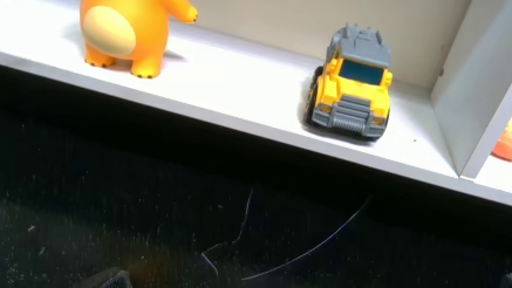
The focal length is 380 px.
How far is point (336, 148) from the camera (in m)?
0.299
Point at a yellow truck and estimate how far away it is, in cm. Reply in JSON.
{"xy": [349, 93], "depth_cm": 27.8}
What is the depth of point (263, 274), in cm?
29.7
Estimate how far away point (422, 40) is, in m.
0.424
